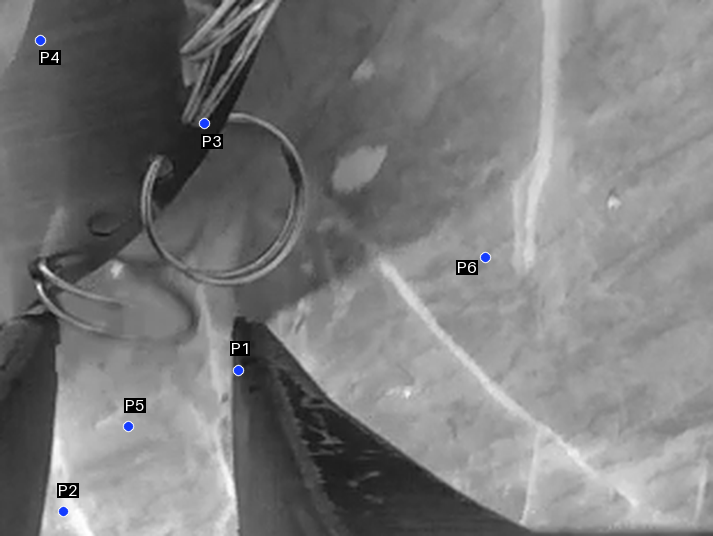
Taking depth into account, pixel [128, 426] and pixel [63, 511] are 27 millimeters apart.
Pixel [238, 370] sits 132 millimeters from the camera.
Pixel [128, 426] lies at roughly 166 millimeters from the camera.
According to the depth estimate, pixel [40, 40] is 118 millimeters from the camera.
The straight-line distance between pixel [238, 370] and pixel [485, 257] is 44 millimeters.
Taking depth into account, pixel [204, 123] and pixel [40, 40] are 24 millimeters apart.
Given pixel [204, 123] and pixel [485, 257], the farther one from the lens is pixel [485, 257].
